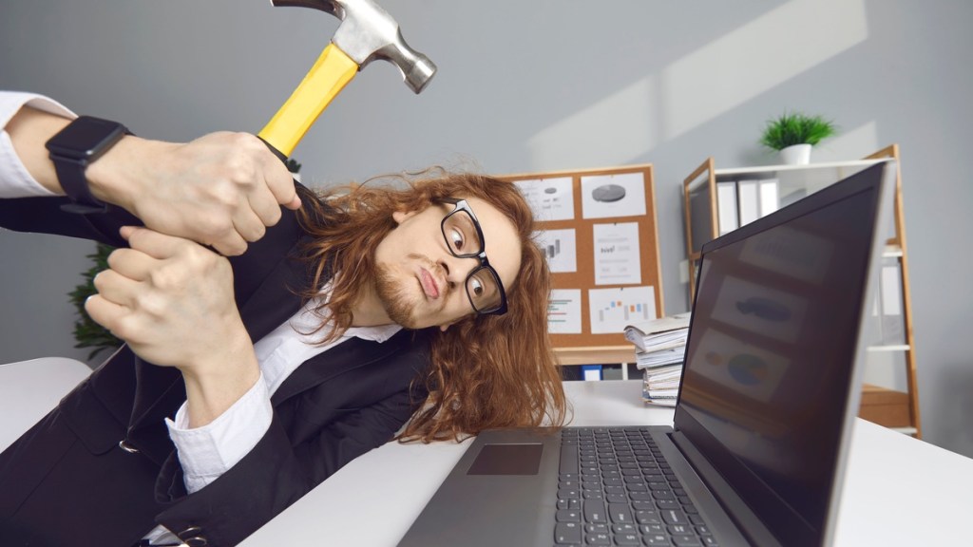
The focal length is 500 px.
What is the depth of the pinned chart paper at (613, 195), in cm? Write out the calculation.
Opposite edges: (581, 195), (645, 195)
Physical size ≈ 31.6 cm
Size in pixels = 645 - 581 = 64 px
Depth = focal length × physical size / size in pixels = 500 × 31.6 / 64 = 246.9 cm
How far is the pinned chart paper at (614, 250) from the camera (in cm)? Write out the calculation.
Opposite edges: (617, 223), (617, 285)
Physical size ≈ 30.3 cm
Size in pixels = 285 - 223 = 62 px
Depth = focal length × physical size / size in pixels = 500 × 30.3 / 62 = 244.4 cm
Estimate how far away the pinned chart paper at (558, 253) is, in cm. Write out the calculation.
Opposite edges: (555, 229), (555, 273)
Physical size ≈ 21.7 cm
Size in pixels = 273 - 229 = 44 px
Depth = focal length × physical size / size in pixels = 500 × 21.7 / 44 = 246.6 cm
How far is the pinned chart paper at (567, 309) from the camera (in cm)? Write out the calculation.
Opposite edges: (564, 289), (564, 334)
Physical size ≈ 22.0 cm
Size in pixels = 334 - 289 = 45 px
Depth = focal length × physical size / size in pixels = 500 × 22.0 / 45 = 244.4 cm
